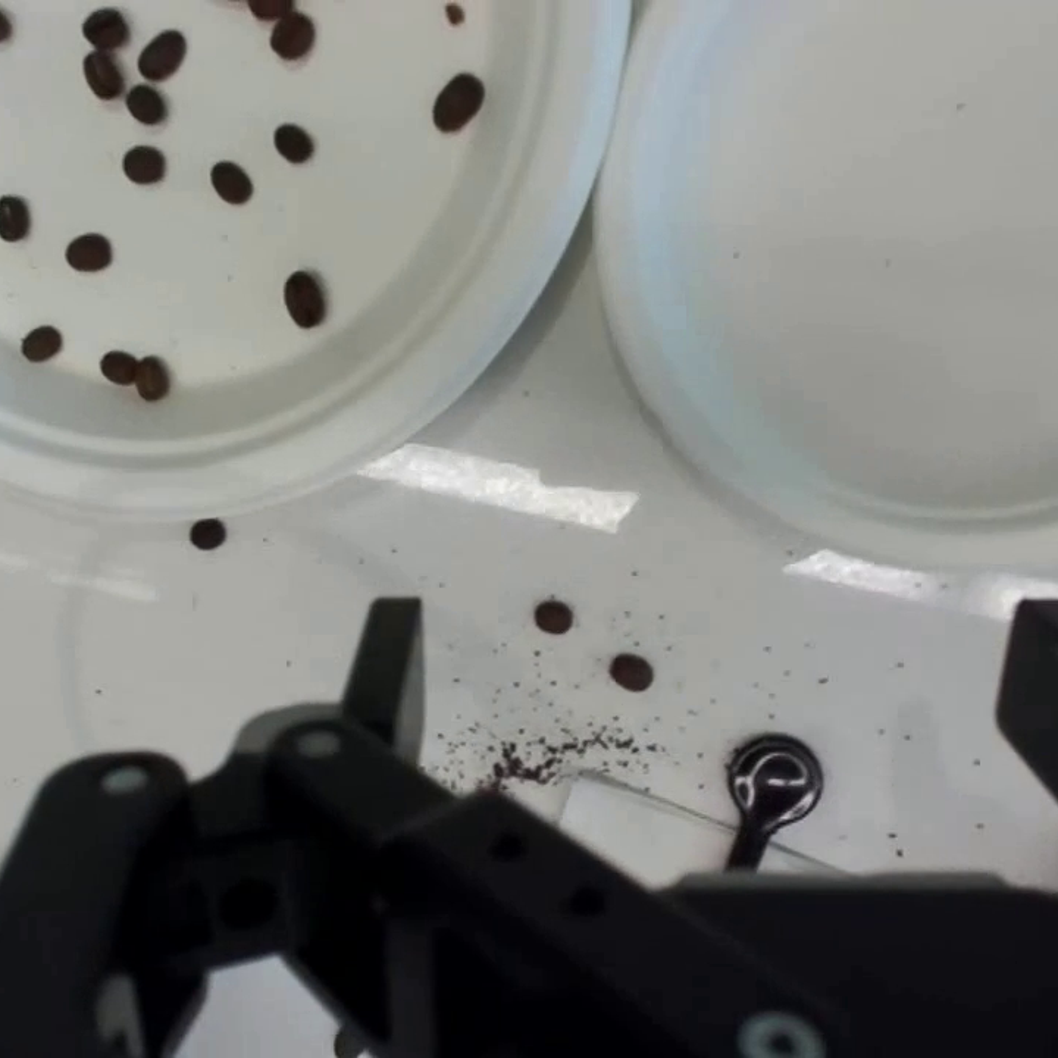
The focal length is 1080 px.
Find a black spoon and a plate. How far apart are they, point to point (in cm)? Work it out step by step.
Black spoon: pixel (775, 776), depth ≈ 25.3 cm
Plate: pixel (422, 215), depth ≈ 24.0 cm
Difference across the image ≈ 15.2 cm
Depth difference = 25.3 - 24.0 = 1.3 cm
Total distance = sqrt(difference across the image^2 + depth difference^2) = sqrt(15.2^2 + 1.3^2) = 15.3 cm
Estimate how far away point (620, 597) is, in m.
0.252
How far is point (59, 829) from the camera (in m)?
0.102
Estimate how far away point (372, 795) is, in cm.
10.8
